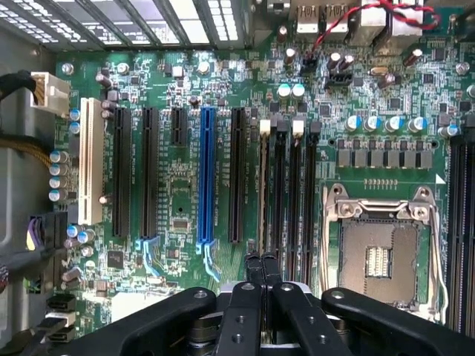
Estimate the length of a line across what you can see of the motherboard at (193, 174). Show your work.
True size ~ 26.7 cm
Edge pixels: (56, 179), (449, 165)
Size in the image = sqrt((449 - 56)**2 + (179 - 165)**2) = 393 px
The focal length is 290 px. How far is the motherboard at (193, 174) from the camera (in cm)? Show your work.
Depth = focal length * true size / size in the image = 290 * 26.7 / 393 = 19.7 cm
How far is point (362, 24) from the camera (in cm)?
16.7
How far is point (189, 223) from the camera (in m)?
0.206
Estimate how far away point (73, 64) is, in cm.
21.0
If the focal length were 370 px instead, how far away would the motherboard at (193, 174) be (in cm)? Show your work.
Depth = focal length * true size / size in the image = 370 * 26.7 / 393 = 25.1 cm
